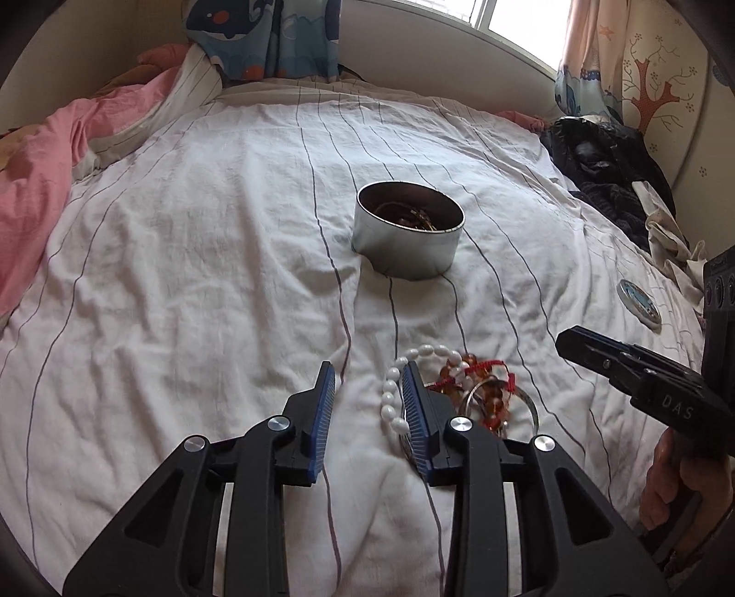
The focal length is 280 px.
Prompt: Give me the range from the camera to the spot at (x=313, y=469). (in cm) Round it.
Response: 6 centimetres

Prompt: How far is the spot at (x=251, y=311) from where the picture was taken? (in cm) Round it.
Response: 17 centimetres

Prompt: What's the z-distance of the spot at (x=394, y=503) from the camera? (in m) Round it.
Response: 0.11 metres

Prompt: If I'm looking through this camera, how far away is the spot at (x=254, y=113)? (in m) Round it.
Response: 0.52 metres

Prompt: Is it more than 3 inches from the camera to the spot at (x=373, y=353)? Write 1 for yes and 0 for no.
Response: 1

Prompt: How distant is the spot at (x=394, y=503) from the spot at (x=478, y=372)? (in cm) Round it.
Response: 10 centimetres

